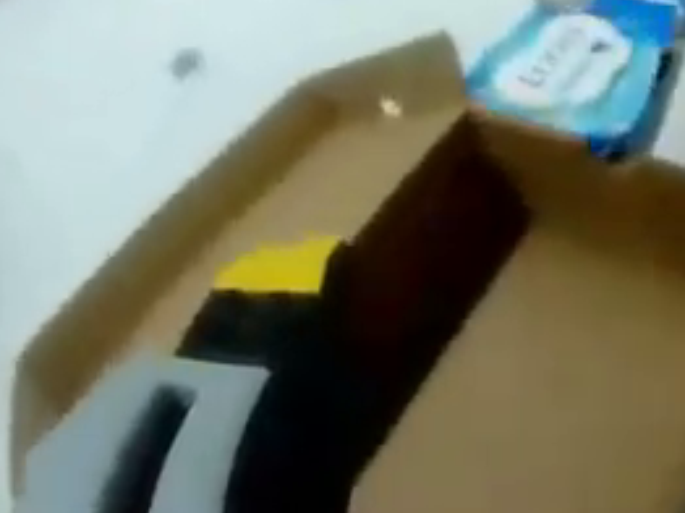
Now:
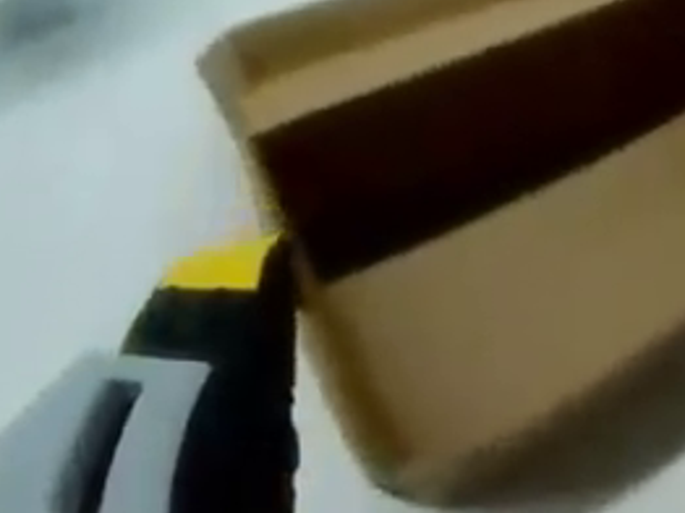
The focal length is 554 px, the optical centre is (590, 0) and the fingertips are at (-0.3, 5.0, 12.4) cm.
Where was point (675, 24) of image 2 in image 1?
[450, 197]
